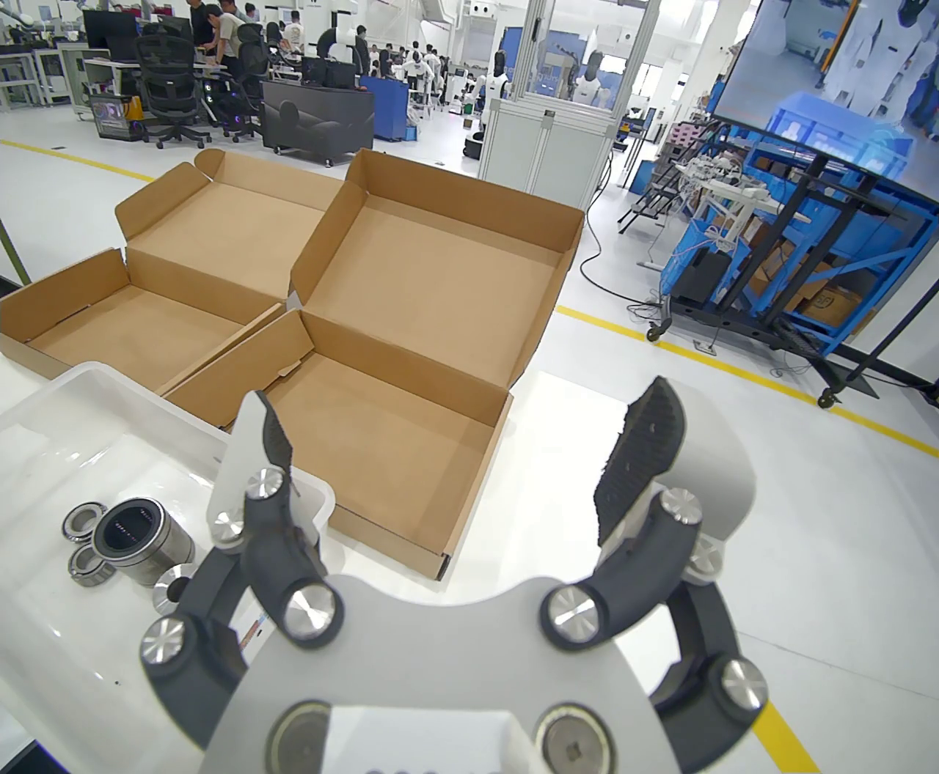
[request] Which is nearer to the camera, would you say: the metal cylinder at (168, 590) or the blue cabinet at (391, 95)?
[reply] the metal cylinder
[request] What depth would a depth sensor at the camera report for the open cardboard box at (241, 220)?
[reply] 568 millimeters
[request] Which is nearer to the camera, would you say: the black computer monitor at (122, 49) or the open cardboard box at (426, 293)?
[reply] the open cardboard box
